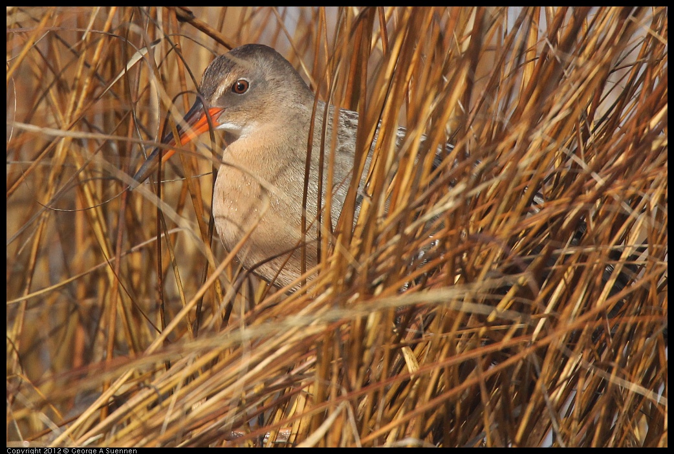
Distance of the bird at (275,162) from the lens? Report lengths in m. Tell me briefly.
0.497 m, roughly.

